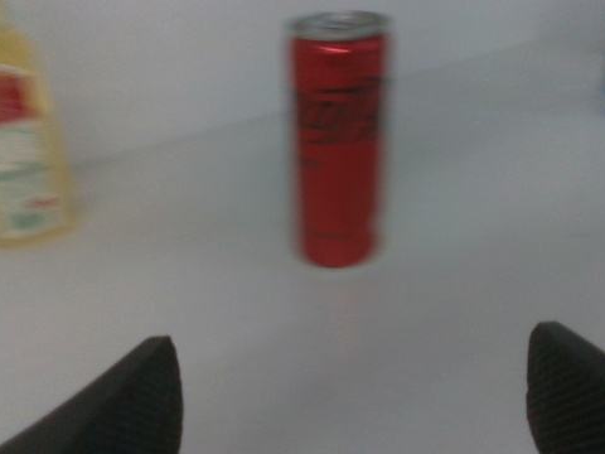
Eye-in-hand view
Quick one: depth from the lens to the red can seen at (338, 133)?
approximately 12.1 inches
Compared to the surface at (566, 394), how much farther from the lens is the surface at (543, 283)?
approximately 10.1 inches
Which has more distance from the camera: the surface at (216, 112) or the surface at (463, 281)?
the surface at (216, 112)
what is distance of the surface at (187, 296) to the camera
approximately 14.6 inches
